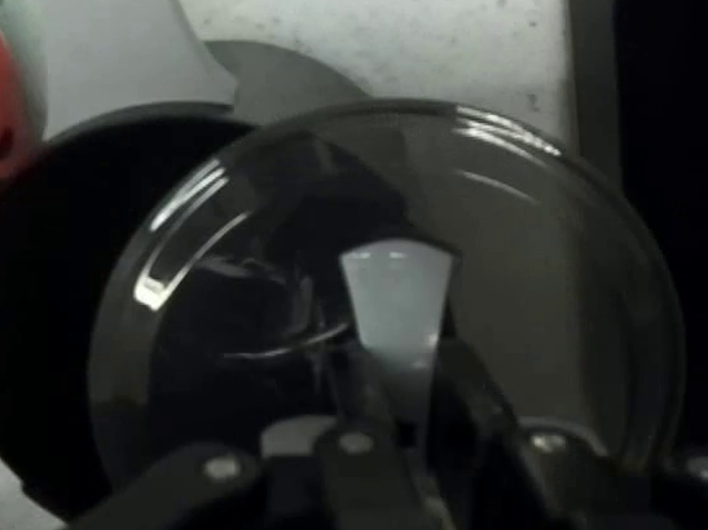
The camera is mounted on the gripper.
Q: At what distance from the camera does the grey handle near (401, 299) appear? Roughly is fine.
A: 0.16 m
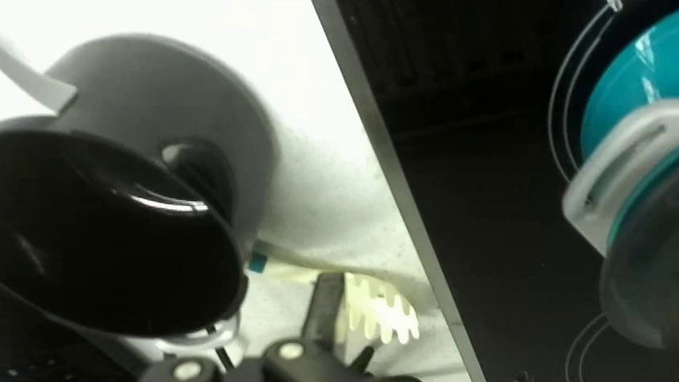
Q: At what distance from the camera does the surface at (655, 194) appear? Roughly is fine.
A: 0.16 m
